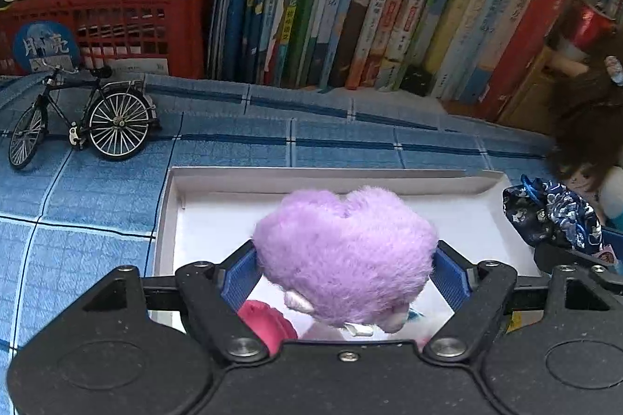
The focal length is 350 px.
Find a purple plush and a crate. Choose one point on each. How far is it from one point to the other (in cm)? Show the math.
Purple plush: at (354, 258), depth ≈ 11.7 cm
Crate: at (149, 27), depth ≈ 26.2 cm
Offset in the image plane ≈ 24.0 cm
Depth offset = 26.2 - 11.7 = 14.5 cm
Distance = sqrt(offset in the image plane^2 + depth offset^2) = sqrt(24.0^2 + 14.5^2) = 28.0 cm
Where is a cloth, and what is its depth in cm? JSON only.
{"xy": [540, 208], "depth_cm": 18.5}
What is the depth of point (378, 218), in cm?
13.3
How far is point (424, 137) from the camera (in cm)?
37.9
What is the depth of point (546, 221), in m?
0.180
